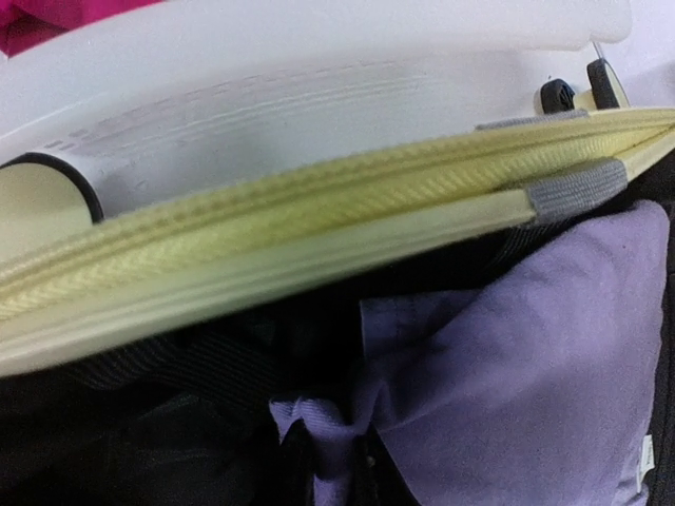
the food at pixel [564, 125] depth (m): no food in this image
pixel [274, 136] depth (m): 0.152
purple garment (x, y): [528, 348]
